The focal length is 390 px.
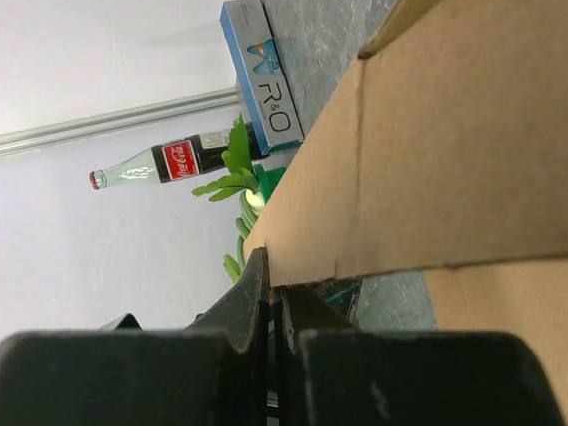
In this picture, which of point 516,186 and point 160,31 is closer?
point 516,186

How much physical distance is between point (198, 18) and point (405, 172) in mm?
652

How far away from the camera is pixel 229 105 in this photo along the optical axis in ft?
2.79

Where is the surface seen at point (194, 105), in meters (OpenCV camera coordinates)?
(-0.191, -0.229, 0.828)

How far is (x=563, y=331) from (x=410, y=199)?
0.17 meters

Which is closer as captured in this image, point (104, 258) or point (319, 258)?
point (319, 258)

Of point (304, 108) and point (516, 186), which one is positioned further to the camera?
point (304, 108)

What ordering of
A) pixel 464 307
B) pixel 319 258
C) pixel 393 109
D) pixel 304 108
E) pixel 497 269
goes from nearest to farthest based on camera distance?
pixel 393 109
pixel 319 258
pixel 497 269
pixel 464 307
pixel 304 108

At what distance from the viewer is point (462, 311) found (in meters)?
0.23

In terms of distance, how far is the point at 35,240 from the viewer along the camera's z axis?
0.73m

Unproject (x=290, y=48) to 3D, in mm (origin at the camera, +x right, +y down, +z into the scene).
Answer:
(7, -185, 438)

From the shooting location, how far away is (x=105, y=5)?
536 mm

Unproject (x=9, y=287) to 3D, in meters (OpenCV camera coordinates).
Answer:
(-0.506, 0.137, 0.705)

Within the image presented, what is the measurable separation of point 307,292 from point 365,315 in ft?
1.19

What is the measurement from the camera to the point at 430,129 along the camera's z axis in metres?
0.06

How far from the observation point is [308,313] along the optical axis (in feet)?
0.29

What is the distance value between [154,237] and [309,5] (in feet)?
1.79

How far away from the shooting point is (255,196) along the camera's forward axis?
510mm

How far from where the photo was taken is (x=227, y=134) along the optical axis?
2.008 feet

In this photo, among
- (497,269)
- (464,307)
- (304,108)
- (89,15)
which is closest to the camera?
(497,269)

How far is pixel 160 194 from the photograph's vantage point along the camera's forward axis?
30.98 inches

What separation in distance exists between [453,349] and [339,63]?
1.107 feet

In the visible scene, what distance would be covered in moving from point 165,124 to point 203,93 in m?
0.10
